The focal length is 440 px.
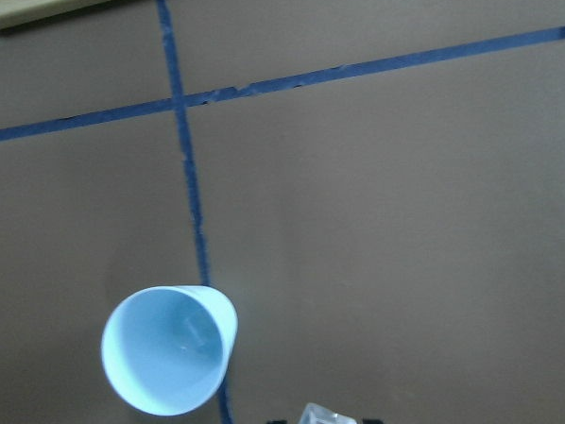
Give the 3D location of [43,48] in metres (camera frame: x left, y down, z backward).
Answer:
(0.202, -0.138, -0.370)

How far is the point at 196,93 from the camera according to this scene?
35.7 centimetres

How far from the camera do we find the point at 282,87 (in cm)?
35.1

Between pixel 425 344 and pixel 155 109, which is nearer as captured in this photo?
pixel 425 344

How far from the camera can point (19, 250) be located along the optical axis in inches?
14.41

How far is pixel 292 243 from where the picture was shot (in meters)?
0.345

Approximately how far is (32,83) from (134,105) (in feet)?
0.301

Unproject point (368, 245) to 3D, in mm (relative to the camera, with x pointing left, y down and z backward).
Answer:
(-67, 26, -340)

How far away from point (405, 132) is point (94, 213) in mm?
259

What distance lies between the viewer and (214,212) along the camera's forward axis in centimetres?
35.2

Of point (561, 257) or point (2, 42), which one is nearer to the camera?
point (561, 257)

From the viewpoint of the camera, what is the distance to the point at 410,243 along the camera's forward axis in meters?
0.337

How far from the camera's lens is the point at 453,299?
0.332m

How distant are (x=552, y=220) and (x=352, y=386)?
0.197 m

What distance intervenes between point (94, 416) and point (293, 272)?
0.199 m

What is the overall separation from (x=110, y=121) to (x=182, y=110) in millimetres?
62

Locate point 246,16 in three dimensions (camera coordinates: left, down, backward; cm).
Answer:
(3.0, -15.9, -35.6)

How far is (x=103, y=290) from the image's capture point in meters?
0.358

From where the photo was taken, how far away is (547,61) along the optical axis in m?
0.332

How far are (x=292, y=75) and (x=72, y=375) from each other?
0.992 feet

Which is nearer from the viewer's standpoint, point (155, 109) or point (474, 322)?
point (474, 322)
